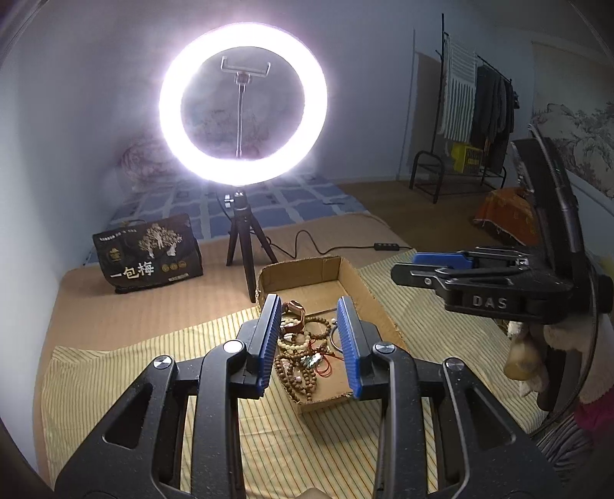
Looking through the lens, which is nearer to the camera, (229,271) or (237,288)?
(237,288)

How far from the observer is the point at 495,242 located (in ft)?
4.105

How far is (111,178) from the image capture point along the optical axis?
746mm

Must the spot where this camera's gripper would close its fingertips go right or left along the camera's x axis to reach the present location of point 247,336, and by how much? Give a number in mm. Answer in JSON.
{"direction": "left", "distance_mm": 24}

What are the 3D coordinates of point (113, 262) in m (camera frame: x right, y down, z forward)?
(-0.401, 0.042, 0.363)

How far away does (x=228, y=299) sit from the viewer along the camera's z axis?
42.7 cm

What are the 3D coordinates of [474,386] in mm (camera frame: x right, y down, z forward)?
(52, 45, 50)

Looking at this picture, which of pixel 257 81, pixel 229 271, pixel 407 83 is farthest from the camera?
pixel 407 83

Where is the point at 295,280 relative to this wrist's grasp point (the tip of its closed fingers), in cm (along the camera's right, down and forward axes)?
(-2.4, 3.8, 31.6)

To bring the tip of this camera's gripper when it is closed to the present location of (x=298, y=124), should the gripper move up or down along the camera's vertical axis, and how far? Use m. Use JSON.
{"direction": "up", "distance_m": 0.206}

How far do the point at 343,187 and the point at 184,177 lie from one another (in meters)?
1.237

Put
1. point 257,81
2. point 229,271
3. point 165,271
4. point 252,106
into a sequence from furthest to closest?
point 229,271
point 165,271
point 252,106
point 257,81

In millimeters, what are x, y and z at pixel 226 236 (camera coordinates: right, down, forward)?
(-219, -15, 611)

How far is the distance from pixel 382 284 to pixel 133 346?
495mm

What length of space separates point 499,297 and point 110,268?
1.896 feet

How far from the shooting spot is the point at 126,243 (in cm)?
37.0

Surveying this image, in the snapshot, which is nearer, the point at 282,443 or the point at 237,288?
the point at 282,443

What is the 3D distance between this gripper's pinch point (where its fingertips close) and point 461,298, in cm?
8.7

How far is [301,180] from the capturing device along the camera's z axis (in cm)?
104.2

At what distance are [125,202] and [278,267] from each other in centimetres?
92.9

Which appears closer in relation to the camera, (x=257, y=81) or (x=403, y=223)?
(x=257, y=81)

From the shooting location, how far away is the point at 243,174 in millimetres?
355

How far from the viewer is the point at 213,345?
1.096 ft

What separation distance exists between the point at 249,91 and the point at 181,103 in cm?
10.5

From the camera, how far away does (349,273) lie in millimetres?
425

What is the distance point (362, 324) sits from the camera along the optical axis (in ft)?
0.307

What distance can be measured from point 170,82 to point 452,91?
1977 mm
